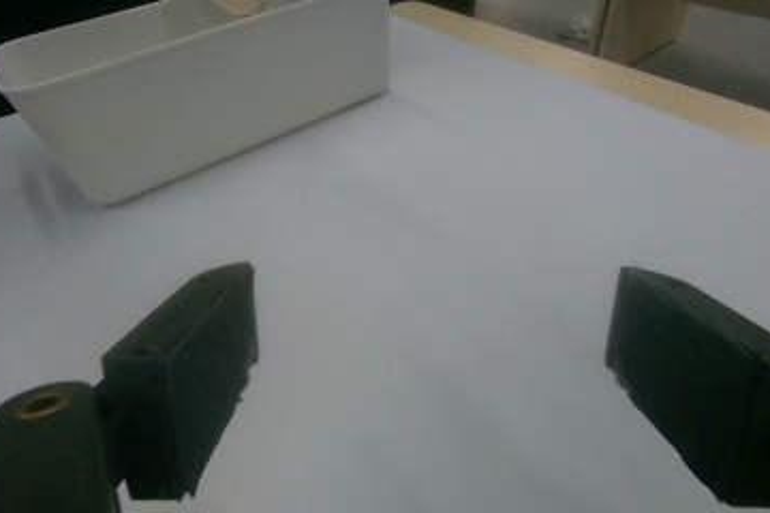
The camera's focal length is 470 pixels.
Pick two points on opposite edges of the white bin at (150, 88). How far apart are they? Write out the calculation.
True size ~ 25.5 cm
Edge pixels: (32, 129), (386, 36)
Apparent size = sqrt((386 - 32)**2 + (129 - 36)**2) = 366 px
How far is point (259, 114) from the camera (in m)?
0.350
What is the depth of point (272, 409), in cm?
21.5
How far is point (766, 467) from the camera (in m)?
0.067
